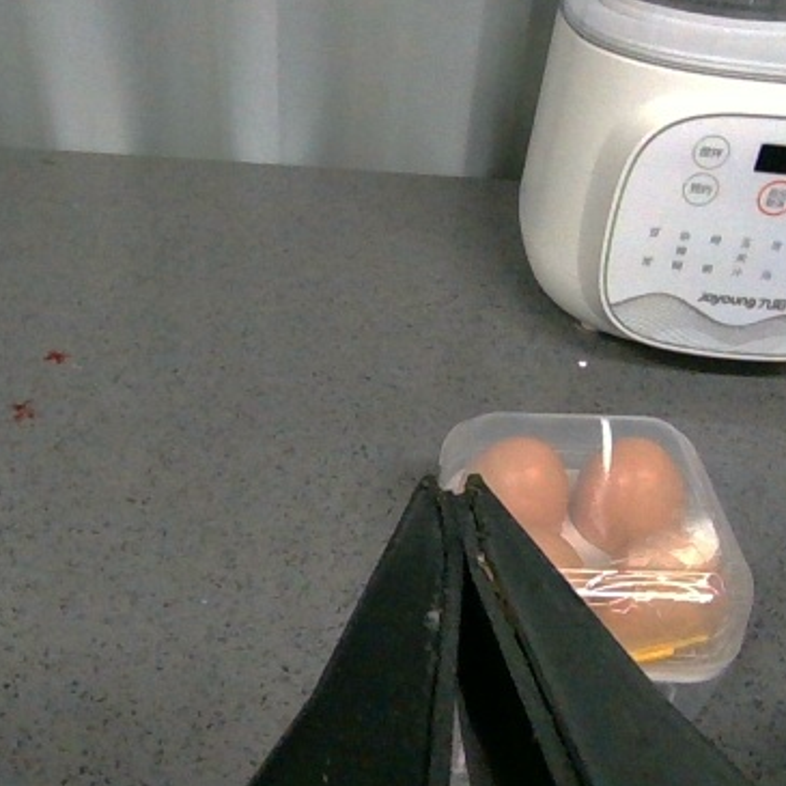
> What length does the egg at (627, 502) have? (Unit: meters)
0.044 meters
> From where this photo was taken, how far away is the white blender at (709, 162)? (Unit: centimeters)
40.8 centimeters
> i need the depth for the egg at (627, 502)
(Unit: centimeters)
31.0 centimeters
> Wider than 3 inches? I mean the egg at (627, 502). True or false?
false
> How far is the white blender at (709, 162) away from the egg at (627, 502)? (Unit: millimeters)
186 millimeters
